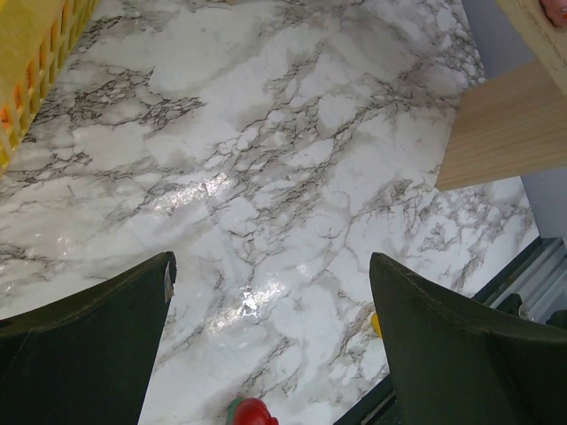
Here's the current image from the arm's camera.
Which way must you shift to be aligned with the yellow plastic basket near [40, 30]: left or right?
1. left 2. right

1

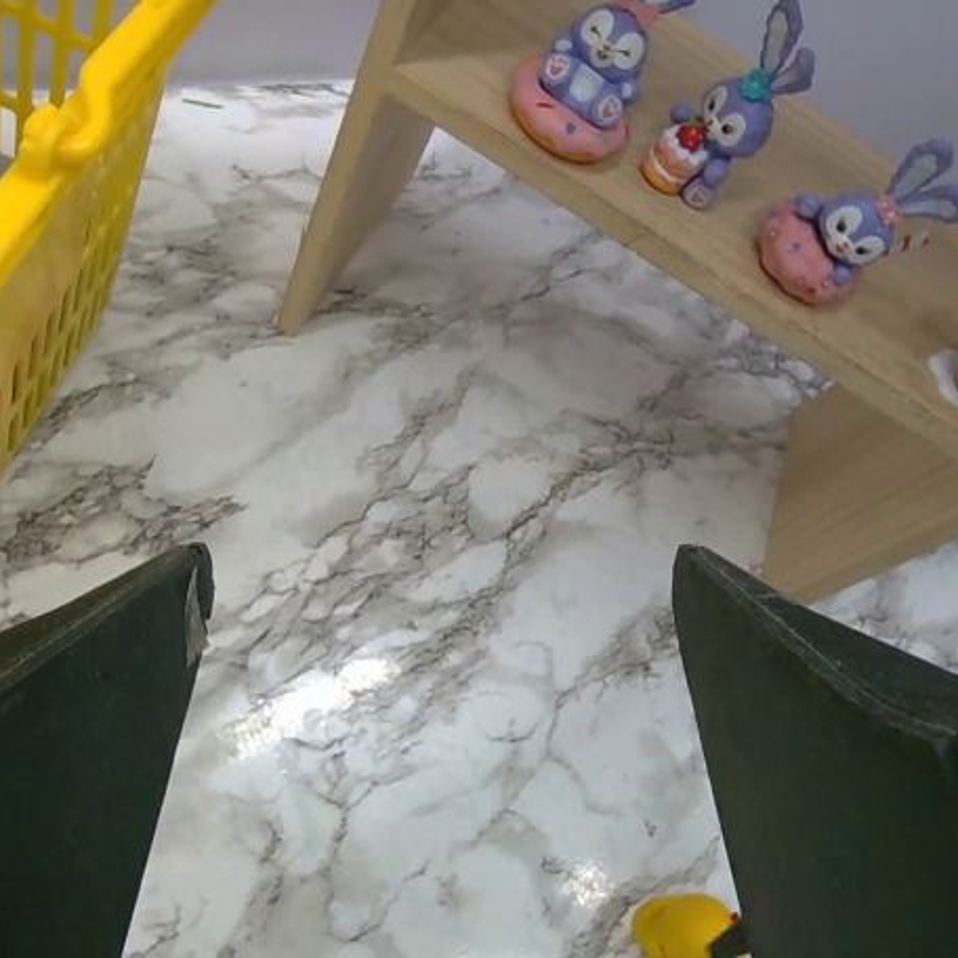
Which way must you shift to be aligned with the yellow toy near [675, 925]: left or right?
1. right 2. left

1

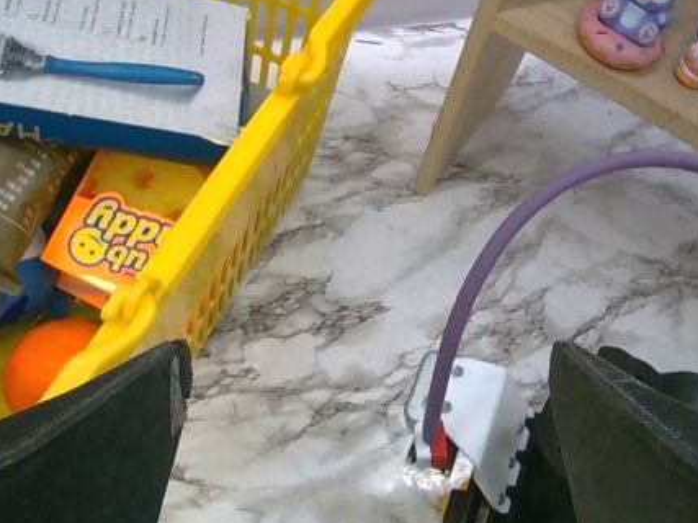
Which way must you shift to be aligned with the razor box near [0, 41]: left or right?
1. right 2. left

2

